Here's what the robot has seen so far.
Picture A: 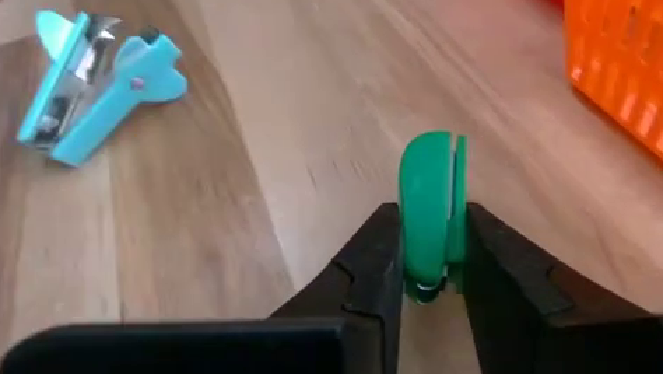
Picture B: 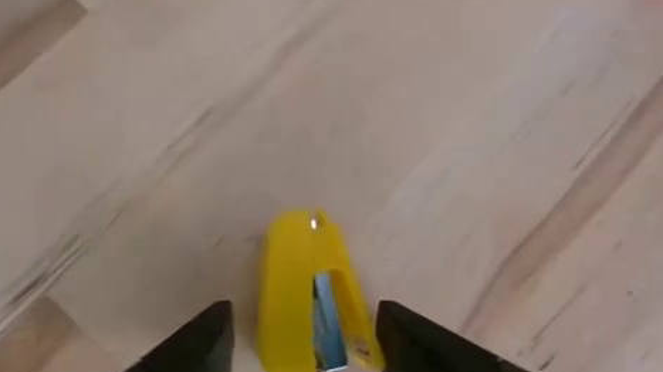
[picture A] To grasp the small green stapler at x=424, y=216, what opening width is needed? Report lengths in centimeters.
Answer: 1.4
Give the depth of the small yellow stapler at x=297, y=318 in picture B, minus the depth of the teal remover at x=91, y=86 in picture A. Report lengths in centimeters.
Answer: -6.2
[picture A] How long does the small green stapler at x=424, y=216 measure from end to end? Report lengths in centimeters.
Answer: 3.9
